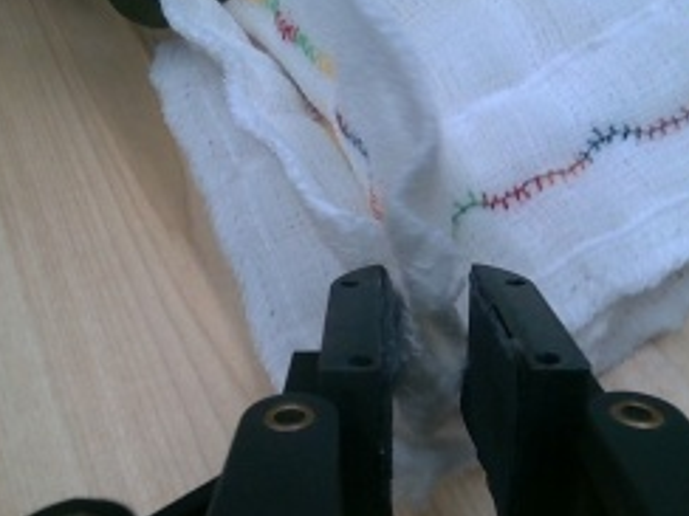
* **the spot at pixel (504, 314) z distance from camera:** 7.9 cm.
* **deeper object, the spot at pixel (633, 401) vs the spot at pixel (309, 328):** The spot at pixel (309, 328).
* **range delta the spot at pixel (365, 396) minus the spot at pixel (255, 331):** -5.0 cm.
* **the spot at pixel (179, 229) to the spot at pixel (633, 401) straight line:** 11.4 cm.
